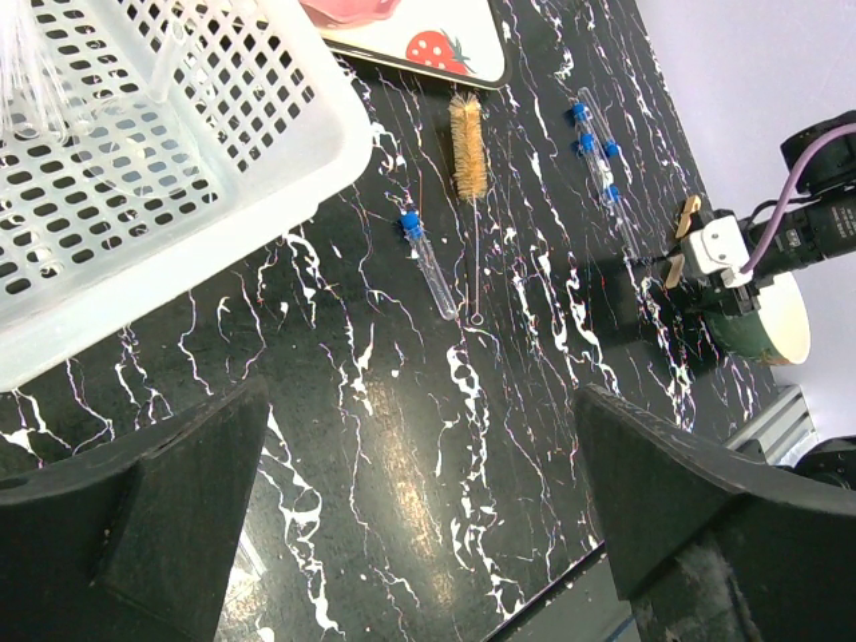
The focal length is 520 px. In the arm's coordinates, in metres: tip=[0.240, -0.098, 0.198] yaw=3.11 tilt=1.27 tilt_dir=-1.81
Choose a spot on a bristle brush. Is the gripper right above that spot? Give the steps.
Bristle brush: at (464, 110)
Going straight down, the gripper lands at: (233, 449)
Gap right in the picture ≈ 0.150 m
Gap up in the picture ≈ 0.300 m
Picture right, in the arm's axes = (cos(yaw), sin(yaw)) = (cos(3.11), sin(3.11)) = (-1.000, 0.032)
Picture up, in the arm's axes = (-sin(yaw), cos(yaw)) = (-0.032, -1.000)
Move = gap right × picture right + gap up × picture up = 0.150 × (-1.000, 0.032) + 0.300 × (-0.032, -1.000) = (-0.160, -0.295) m
Target = tip + move = (0.240, -0.098) + (-0.160, -0.295) = (0.080, -0.393) m
Length of the move = √((-0.160)² + (-0.295)²) = 0.336 m
Lined up (within 0.02 m)? 0.336 ≥ 0.02, so no
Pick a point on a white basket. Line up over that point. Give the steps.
White basket: at (94, 254)
Going straight down, the gripper lands at: (233, 449)
Gap right in the picture ≈ -0.087 m
Gap up in the picture ≈ 0.093 m
Picture right, in the arm's axes = (cos(yaw), sin(yaw)) = (cos(3.11), sin(3.11)) = (-1.000, 0.032)
Picture up, in the arm's axes = (-sin(yaw), cos(yaw)) = (-0.032, -1.000)
Move = gap right × picture right + gap up × picture up = -0.087 × (-1.000, 0.032) + 0.093 × (-0.032, -1.000) = (0.084, -0.096) m
Target = tip + move = (0.240, -0.098) + (0.084, -0.096) = (0.324, -0.194) m
Length of the move = √(0.084² + (-0.096)²) = 0.128 m
Lined up before moving (within 0.02 m)? 0.128 ≥ 0.02, so no
